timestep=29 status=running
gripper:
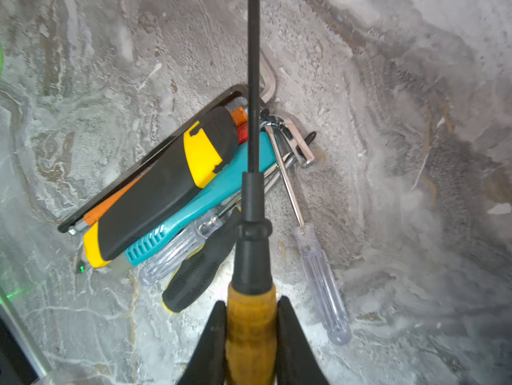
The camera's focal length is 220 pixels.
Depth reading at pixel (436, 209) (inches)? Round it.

roughly 6 inches

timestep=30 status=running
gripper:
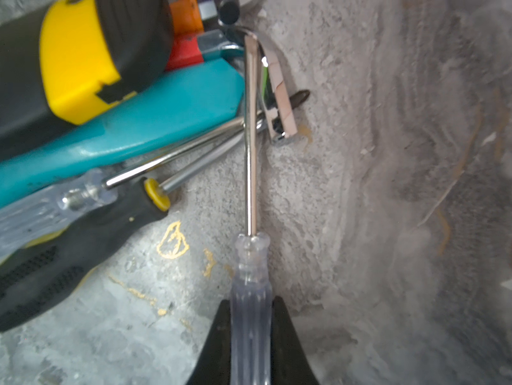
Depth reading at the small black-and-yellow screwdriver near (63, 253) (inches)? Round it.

roughly 3 inches

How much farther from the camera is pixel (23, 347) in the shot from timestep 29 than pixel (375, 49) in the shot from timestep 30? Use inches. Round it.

4 inches

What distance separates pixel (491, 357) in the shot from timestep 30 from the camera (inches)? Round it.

roughly 4 inches

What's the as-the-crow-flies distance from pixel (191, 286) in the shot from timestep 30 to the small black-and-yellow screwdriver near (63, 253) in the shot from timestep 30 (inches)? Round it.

roughly 2 inches

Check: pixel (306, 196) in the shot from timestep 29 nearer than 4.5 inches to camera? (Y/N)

N

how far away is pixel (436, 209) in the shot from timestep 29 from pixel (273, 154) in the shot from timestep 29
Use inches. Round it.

roughly 4 inches

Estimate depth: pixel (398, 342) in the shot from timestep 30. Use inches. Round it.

roughly 4 inches

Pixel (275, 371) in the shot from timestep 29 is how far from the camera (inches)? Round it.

roughly 3 inches

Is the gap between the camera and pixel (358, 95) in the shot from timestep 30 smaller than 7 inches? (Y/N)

Y

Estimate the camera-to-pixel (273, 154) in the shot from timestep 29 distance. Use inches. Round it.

roughly 6 inches

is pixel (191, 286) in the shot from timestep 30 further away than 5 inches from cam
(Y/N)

N

